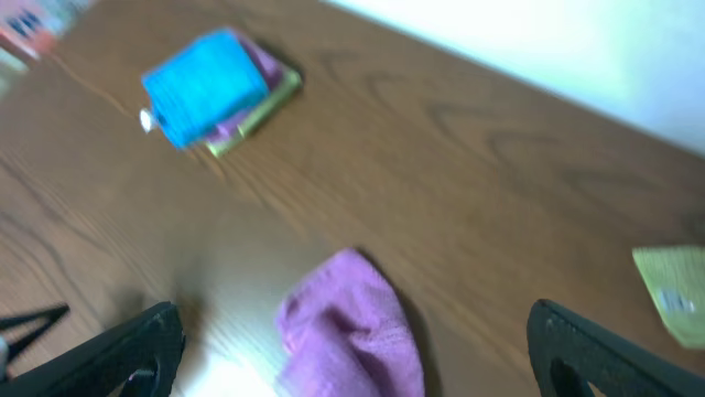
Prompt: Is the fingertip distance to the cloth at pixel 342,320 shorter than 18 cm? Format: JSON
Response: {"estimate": false}

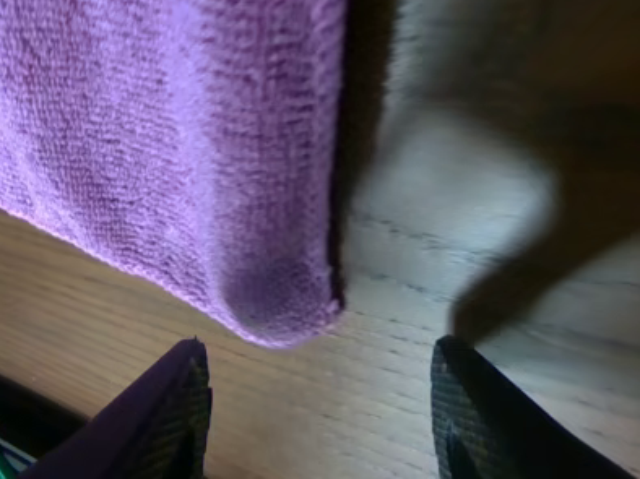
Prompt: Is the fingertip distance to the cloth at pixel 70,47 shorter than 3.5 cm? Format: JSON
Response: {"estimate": false}

